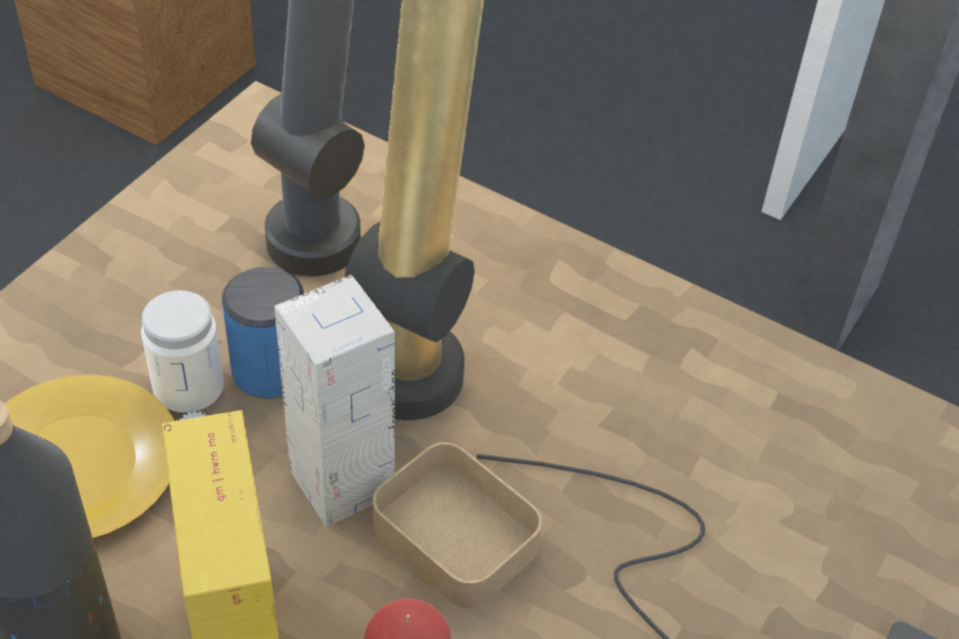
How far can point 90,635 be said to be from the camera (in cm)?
108.3

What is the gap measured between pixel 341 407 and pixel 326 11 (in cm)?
36.2

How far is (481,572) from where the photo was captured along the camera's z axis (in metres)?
1.22

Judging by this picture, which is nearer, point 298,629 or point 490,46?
point 298,629

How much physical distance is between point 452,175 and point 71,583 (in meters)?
0.43

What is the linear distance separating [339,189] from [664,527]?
1.481ft

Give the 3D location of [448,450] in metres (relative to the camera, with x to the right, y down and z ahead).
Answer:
(-0.028, 0.118, 1.267)

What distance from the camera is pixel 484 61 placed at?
2829 millimetres

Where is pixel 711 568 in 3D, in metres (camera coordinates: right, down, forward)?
(0.203, 0.217, 1.233)

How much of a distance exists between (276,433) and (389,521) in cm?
16.7

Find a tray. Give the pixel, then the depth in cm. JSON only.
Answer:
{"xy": [457, 524], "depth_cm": 124.8}

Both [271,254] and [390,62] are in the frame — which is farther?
[390,62]

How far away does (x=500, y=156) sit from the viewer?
264.2 cm

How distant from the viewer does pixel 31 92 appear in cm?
270.3

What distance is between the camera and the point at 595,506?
127.1cm

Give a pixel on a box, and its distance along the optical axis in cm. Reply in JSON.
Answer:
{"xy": [219, 529], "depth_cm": 98.5}

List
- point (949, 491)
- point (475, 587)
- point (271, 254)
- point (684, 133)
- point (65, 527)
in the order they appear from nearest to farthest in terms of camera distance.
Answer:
point (65, 527) → point (475, 587) → point (949, 491) → point (271, 254) → point (684, 133)

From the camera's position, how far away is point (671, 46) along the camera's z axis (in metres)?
2.89

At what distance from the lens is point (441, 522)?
1.25 meters
